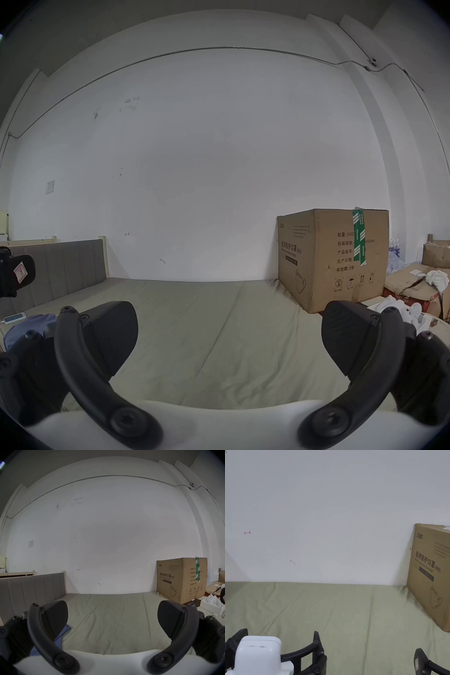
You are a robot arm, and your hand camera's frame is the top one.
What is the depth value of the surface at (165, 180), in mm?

1286 millimetres

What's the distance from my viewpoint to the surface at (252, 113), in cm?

127.9 centimetres

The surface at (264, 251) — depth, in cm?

126.3 centimetres

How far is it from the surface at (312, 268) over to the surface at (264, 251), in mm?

600 millimetres

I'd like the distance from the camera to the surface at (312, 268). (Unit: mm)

669 millimetres

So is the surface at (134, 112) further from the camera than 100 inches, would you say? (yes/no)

no

